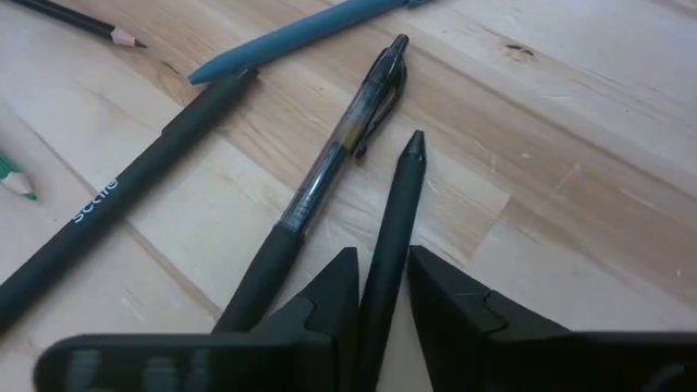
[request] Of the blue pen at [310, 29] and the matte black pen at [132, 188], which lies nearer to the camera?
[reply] the matte black pen
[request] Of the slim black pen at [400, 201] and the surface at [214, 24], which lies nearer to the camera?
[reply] the slim black pen at [400, 201]
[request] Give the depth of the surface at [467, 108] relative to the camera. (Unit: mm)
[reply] approximately 132 mm
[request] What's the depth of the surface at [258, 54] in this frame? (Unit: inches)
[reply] approximately 5.5 in
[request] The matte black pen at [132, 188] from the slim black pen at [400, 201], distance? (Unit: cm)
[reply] approximately 9.1 cm
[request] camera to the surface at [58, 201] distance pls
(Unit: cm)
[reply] approximately 12.7 cm
